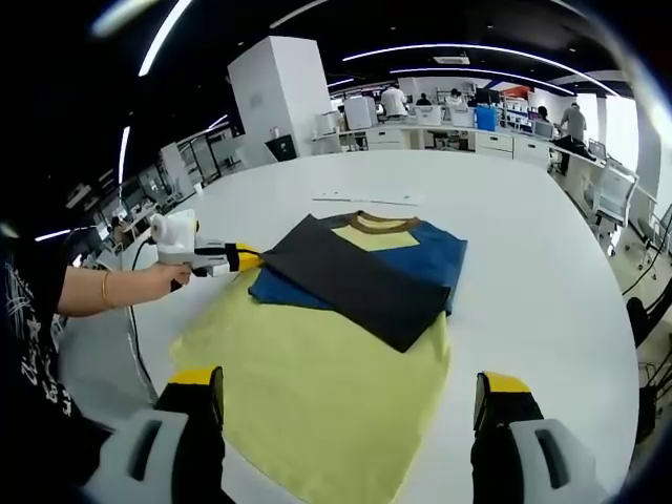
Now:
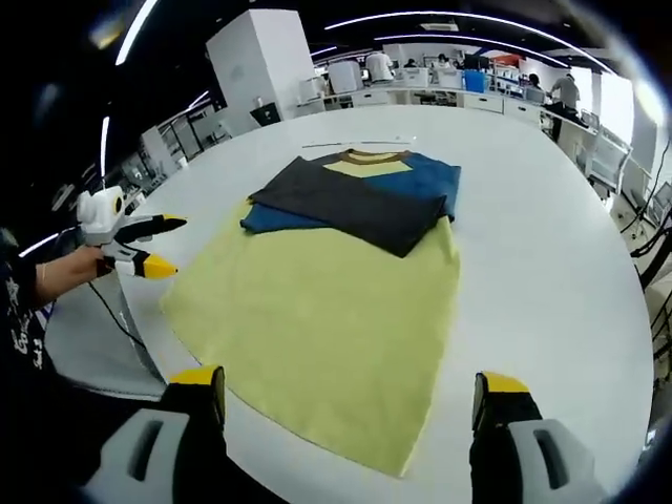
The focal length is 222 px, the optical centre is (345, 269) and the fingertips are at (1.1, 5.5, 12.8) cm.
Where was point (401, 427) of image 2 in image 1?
[376, 498]
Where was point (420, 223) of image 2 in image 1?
[420, 315]
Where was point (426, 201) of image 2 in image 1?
[430, 289]
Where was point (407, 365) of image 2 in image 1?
[388, 453]
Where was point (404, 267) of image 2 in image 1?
[399, 362]
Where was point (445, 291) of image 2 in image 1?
[432, 388]
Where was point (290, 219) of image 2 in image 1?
[296, 294]
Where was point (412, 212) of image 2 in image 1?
[414, 302]
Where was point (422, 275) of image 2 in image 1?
[413, 373]
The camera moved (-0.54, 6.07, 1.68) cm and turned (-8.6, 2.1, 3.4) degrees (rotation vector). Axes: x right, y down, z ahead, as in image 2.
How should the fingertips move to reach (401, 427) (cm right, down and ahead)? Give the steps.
Same point in image 1: (376, 498)
Lens distortion: too large to triangulate
Depth ≈ 11.2 cm
Right of the camera ≈ 3.5 cm
Down from the camera ≈ 10.1 cm
From the fingertips = (right, down, depth) - fingertips = (3.5, 10.1, 11.2) - (1.1, 5.5, 12.8) = (2.4, 4.6, -1.6) cm
Between the fingers? no
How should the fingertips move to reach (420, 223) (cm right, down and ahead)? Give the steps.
Same point in image 1: (420, 315)
Lens distortion: too large to triangulate
Depth ≈ 22.3 cm
Right of the camera ≈ 7.9 cm
Down from the camera ≈ -4.9 cm
From the fingertips = (right, down, depth) - fingertips = (7.9, -4.9, 22.3) - (1.1, 5.5, 12.8) = (6.8, -10.4, 9.5) cm
Between the fingers? no
